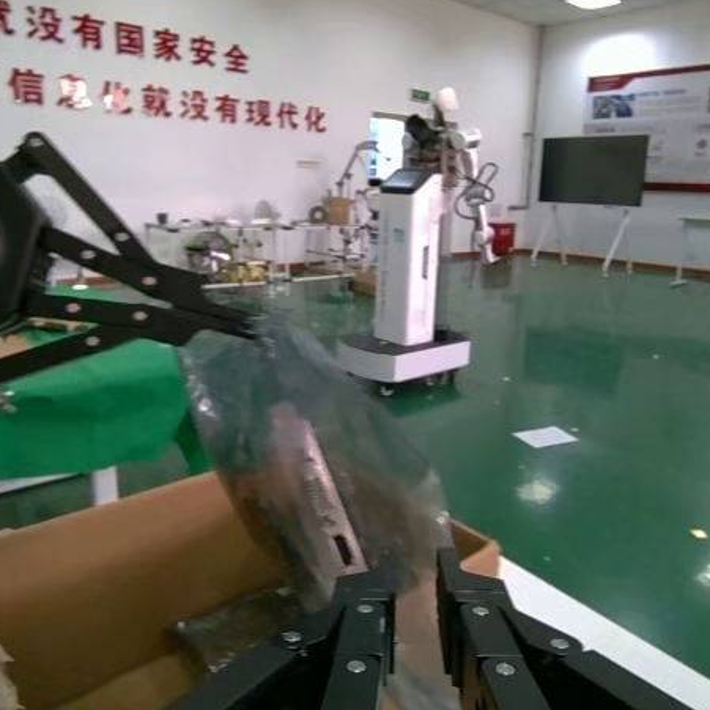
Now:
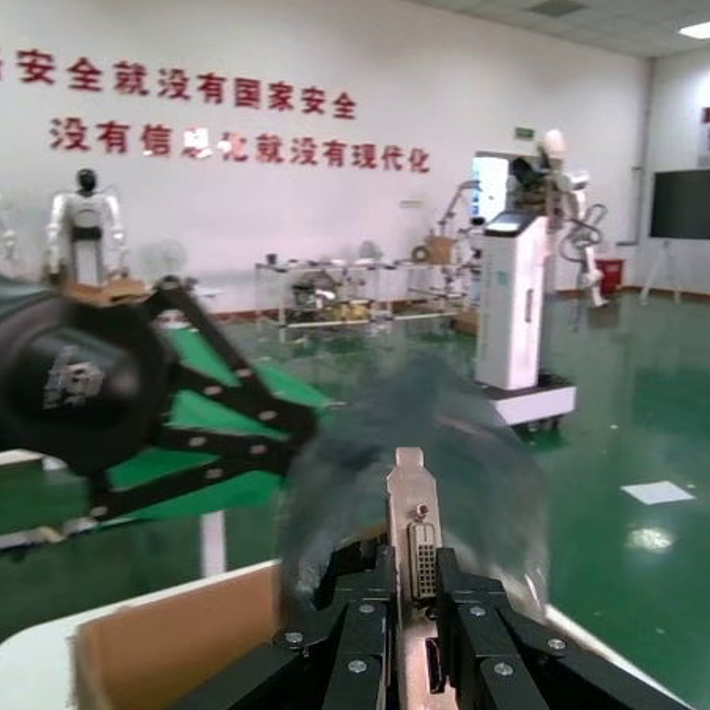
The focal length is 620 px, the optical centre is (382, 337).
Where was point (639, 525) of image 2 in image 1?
[529, 466]
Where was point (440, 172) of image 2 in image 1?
[336, 132]
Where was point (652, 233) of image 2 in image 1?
[541, 198]
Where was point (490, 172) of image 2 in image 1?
[387, 133]
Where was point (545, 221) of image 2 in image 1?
[440, 178]
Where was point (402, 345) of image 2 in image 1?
[301, 307]
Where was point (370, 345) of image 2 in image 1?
[269, 307]
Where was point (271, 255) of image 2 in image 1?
[162, 215]
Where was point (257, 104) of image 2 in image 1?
[141, 52]
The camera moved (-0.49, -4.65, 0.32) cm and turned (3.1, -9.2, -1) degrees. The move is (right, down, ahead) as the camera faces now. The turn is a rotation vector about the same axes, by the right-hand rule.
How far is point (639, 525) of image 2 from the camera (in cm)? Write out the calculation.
In image 1: (529, 466)
Lens distortion: small
Corrected for the turn = (529, 466) rotated by (-3.1, 9.2, 1) degrees = (639, 513)
Shift in y = 513 − 525 = -12 px
Pixels from centre = 513 − 337 = 176 px
Depth = (focal length × move down − pixels from centre × move ahead) ÷ shift = (620 × (-4.65) − 176 × 0.32) ÷ (-12) = (-2883 − 56.32) ÷ (-12) = -2939.32 ÷ (-12) = 244.9 cm
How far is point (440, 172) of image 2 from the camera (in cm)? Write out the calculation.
In image 1: (336, 132)
Lens distortion: small
Corrected for the turn = (336, 132) rotated by (-3.1, 9.2, 1) degrees = (439, 168)
Shift in y = 168 − 172 = -4 px, too small to triangulate
Estimated depth ≈ 742.2 cm
